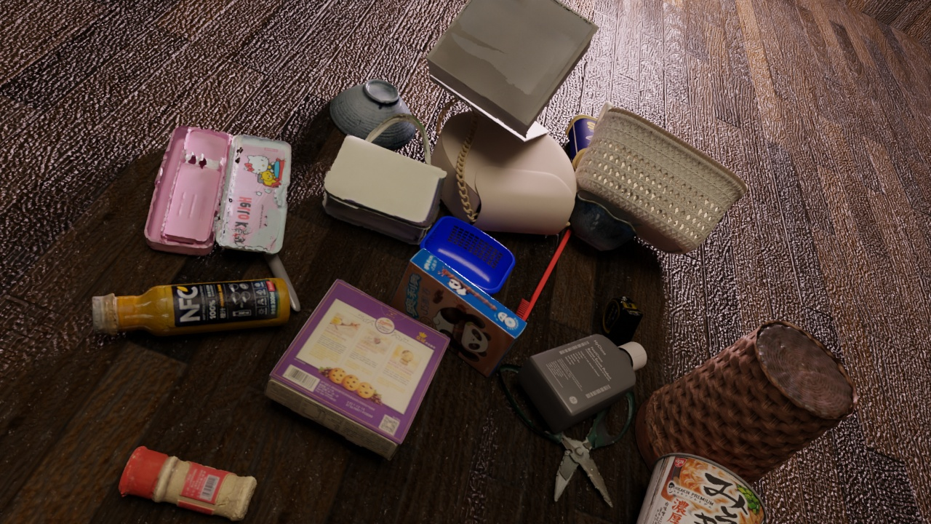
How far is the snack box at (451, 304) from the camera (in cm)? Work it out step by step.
Edge pixels: (403, 274), (508, 351)
True span ≈ 15.3 cm
Span in pixels = sqrt((508 - 403)^2 + (351 - 274)^2) = 130 px
Focal length ≈ 670 px
Depth = focal length * true span / span in pixels = 670 * 15.3 / 130 = 78.9 cm
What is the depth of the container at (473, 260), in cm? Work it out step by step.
Edge pixels: (433, 225), (508, 277)
True span ≈ 11.8 cm
Span in pixels = sqrt((508 - 433)^2 + (277 - 225)^2) = 91 px
Depth = focal length * true span / span in pixels = 670 * 11.8 / 91 = 86.9 cm
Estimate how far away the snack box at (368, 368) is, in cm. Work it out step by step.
Edge pixels: (296, 334), (422, 401)
True span ≈ 14.8 cm
Span in pixels = sqrt((422 - 296)^2 + (401 - 334)^2) = 143 px
Depth = focal length * true span / span in pixels = 670 * 14.8 / 143 = 69.3 cm
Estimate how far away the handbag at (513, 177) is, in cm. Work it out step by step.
Edge pixels: (433, 164), (572, 164)
True span ≈ 20.6 cm
Span in pixels = 572 - 433 = 139 px
Depth = focal length * true span / span in pixels = 670 * 20.6 / 139 = 99.3 cm
